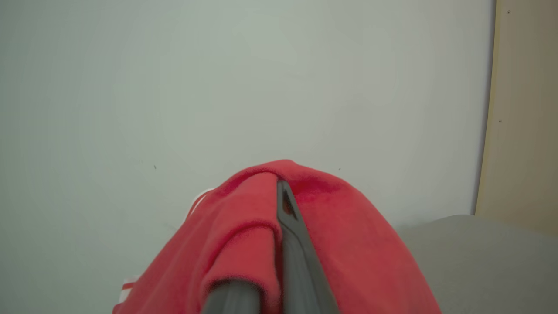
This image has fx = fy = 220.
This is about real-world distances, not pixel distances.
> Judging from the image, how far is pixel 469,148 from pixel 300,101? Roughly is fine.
The distance of pixel 469,148 from pixel 300,101 is about 824 millimeters.
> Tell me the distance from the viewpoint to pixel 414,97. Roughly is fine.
From the lens, pixel 414,97 is about 737 millimeters away.
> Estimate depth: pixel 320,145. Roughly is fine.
Relative to the camera, pixel 320,145 sits at a depth of 660 millimeters.
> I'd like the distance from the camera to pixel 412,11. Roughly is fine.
Seen from the camera, pixel 412,11 lies at a depth of 658 millimeters.
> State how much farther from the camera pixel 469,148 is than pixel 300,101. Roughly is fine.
How much farther pixel 469,148 is than pixel 300,101 from the camera: 272 millimeters.
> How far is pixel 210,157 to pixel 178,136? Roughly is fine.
Measured in 3D, the distance from pixel 210,157 to pixel 178,136 is 93 millimeters.
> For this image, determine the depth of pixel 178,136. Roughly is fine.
The depth of pixel 178,136 is 532 millimeters.
